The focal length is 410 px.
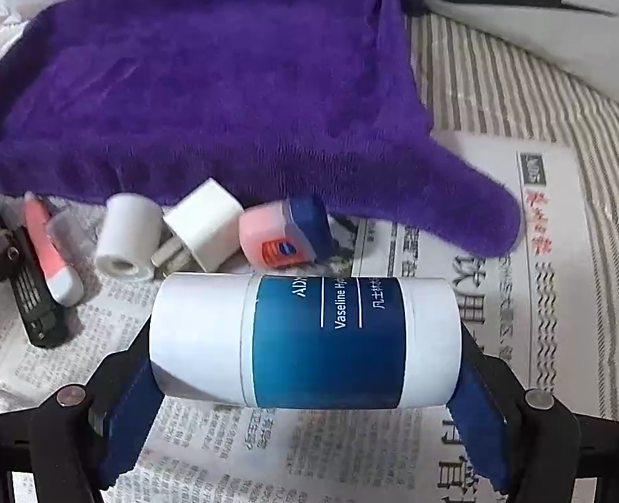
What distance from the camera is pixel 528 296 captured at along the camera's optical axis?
0.16 meters

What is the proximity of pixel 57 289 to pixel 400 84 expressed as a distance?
0.20 meters

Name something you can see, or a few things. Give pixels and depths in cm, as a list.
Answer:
- white-and-blue plastic Vaseline bottle (304, 342): 8.4 cm
- purple towel (199, 77): 24.6 cm

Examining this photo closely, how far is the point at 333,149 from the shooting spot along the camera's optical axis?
162mm

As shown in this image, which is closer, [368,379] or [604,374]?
[368,379]

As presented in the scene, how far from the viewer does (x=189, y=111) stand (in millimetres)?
230

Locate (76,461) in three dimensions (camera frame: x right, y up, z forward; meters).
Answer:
(-0.039, -0.037, 0.054)

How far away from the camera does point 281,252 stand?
161 mm

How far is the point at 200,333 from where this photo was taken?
8.4cm

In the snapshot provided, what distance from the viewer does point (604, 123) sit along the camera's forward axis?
21.2cm

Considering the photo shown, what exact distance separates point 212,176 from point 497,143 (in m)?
0.15

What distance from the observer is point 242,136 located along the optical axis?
16.9 centimetres

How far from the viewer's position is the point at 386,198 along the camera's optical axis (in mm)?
173

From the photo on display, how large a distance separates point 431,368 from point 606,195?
18.3cm

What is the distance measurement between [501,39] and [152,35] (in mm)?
285

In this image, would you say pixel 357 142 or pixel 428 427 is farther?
pixel 357 142

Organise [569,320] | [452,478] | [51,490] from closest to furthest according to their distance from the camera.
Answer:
[51,490] < [452,478] < [569,320]

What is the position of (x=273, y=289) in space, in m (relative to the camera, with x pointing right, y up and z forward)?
(-0.008, -0.008, 0.090)
